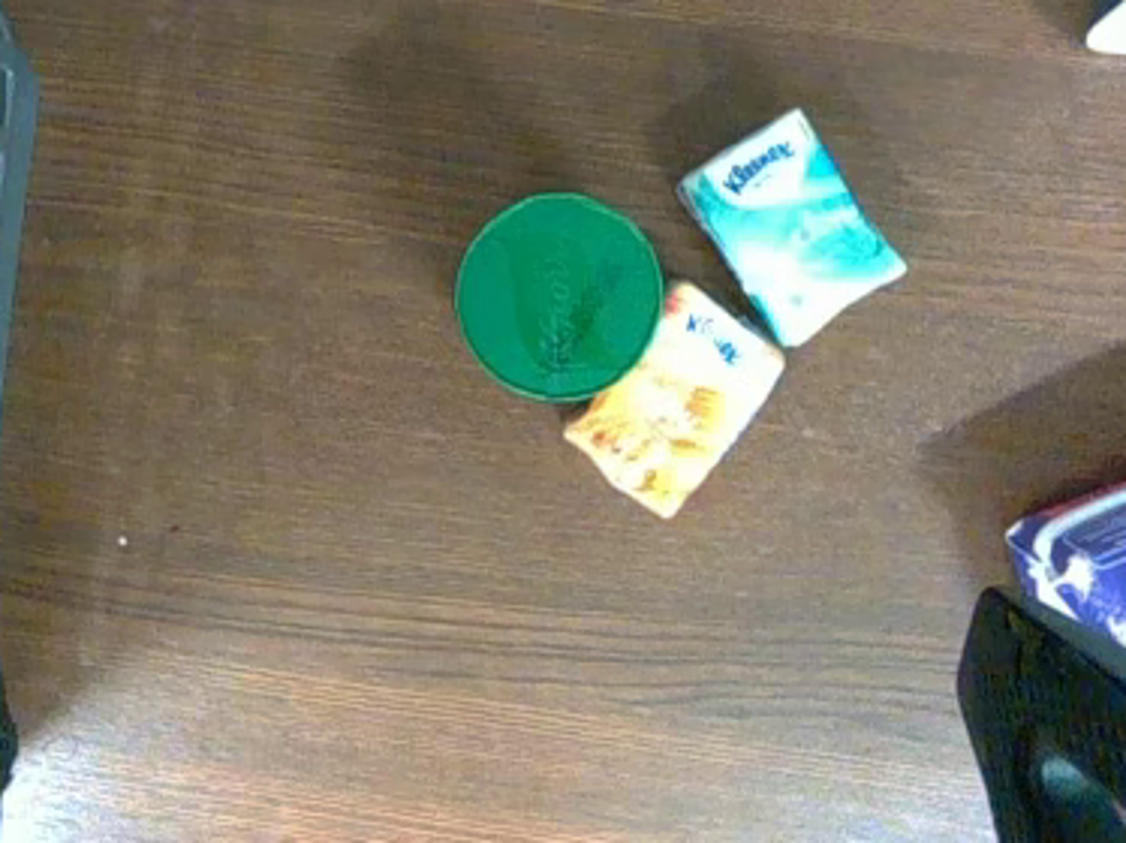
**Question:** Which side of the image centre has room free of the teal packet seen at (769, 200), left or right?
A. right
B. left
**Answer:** B.

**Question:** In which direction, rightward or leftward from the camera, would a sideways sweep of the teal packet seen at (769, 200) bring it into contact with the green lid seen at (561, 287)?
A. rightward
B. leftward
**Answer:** B.

